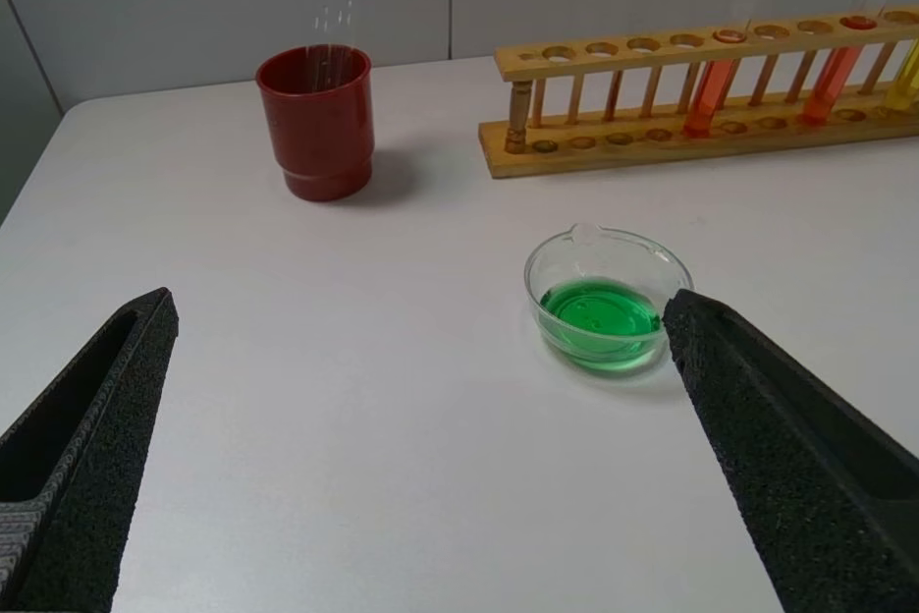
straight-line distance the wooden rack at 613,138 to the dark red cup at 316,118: 9.3 in
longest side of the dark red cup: 4.5 in
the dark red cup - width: 2.8 in
